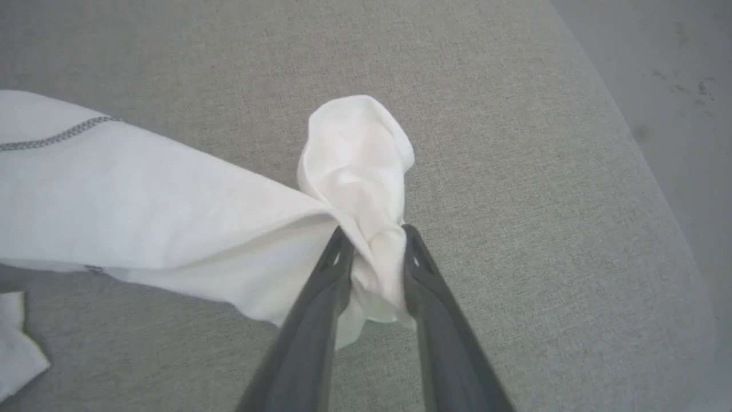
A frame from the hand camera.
the spot at 534,186 depth from viewpoint (cm) = 16.1
the spot at 414,185 depth estimate (cm) = 15.8
distance from camera to the spot at 120,380 (cm) = 12.4
distance from camera to the spot at 210,365 (cm) = 12.7
